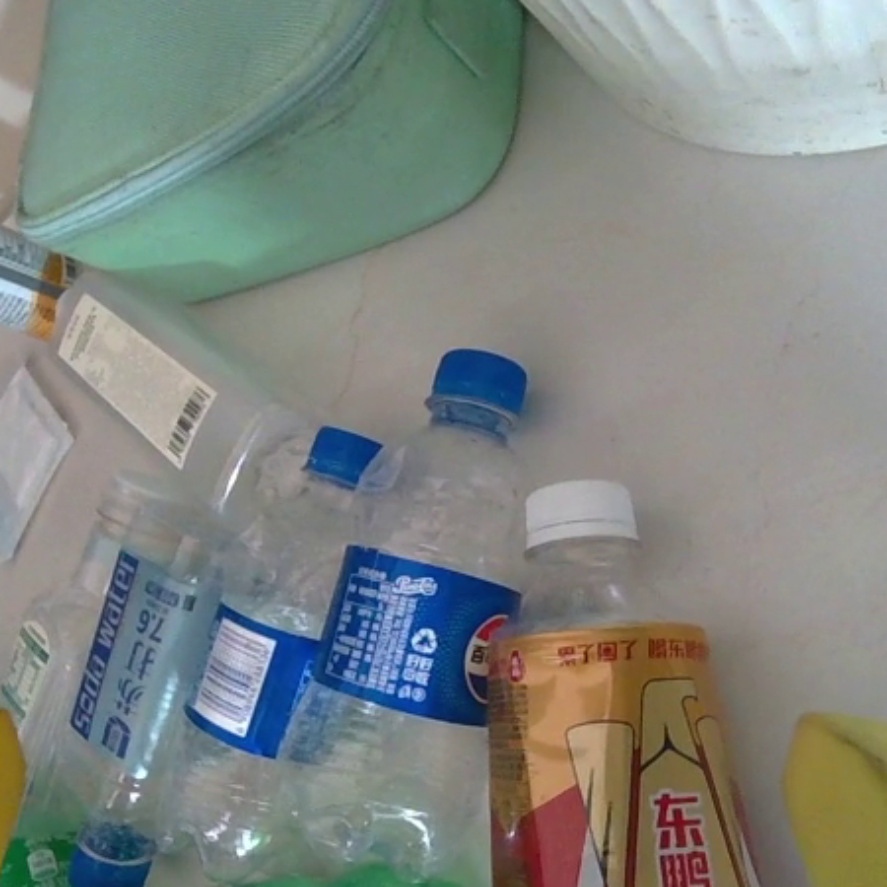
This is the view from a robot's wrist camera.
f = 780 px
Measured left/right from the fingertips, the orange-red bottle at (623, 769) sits 5 centimetres to the right.
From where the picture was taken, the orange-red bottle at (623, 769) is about 17 centimetres away.
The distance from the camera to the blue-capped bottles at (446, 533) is 22 centimetres.
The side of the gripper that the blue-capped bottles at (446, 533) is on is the right.
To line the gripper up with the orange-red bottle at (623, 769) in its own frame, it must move 6 centimetres down.
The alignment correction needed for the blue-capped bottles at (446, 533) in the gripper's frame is 1 centimetre to the right and 4 centimetres down.
